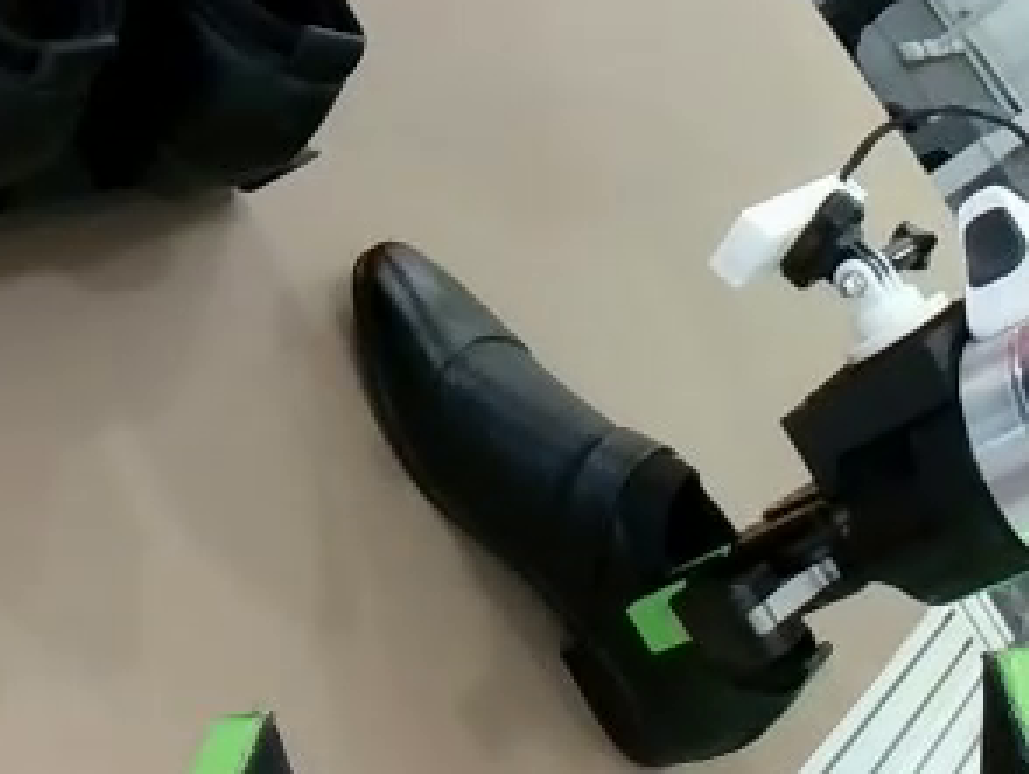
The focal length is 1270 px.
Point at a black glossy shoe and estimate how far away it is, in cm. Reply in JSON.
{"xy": [589, 509], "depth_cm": 51.5}
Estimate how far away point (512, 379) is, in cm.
54.7
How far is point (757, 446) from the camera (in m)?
0.734
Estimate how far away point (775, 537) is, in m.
0.443
